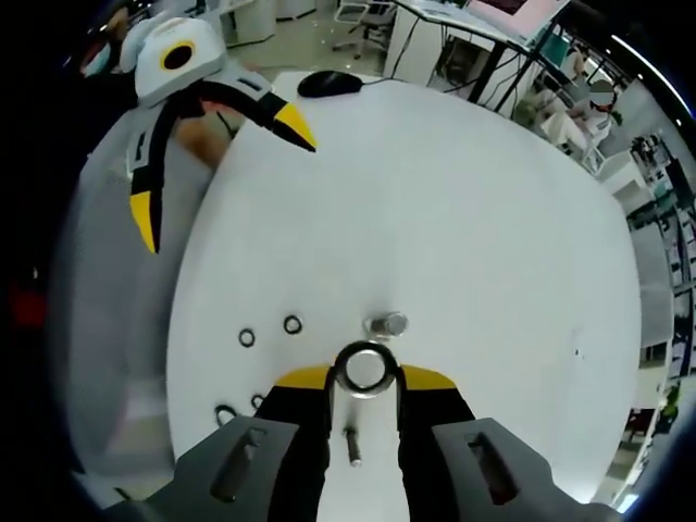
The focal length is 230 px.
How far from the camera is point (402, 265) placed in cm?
23.8

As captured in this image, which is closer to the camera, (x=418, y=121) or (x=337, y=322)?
(x=337, y=322)

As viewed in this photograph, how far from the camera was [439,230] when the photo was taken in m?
0.254

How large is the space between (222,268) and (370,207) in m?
0.177

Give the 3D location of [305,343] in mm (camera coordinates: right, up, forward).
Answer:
(-49, -74, 209)

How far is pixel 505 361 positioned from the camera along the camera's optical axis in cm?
22.0

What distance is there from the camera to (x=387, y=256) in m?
0.240

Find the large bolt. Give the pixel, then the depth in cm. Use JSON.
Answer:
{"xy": [385, 325], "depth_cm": 15.5}

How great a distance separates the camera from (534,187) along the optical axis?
0.993 ft

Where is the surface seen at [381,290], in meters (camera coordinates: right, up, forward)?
(0.025, -0.025, 0.229)

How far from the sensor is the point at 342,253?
23.6cm

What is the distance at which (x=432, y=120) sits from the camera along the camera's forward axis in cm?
31.2

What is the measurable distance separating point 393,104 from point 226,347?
0.417 metres

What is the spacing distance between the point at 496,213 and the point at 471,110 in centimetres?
24.9

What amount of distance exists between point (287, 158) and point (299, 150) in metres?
0.019

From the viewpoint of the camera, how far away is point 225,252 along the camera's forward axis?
224mm

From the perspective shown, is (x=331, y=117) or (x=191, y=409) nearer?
(x=191, y=409)

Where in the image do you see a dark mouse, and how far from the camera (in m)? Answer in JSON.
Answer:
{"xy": [332, 82], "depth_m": 0.288}

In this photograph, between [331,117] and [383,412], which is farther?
[331,117]
